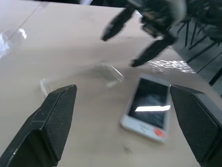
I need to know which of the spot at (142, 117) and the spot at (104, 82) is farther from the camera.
spot at (104, 82)

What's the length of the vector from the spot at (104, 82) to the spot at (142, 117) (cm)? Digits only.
8.0

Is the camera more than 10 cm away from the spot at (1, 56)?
yes

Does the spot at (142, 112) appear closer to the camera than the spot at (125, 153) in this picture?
no

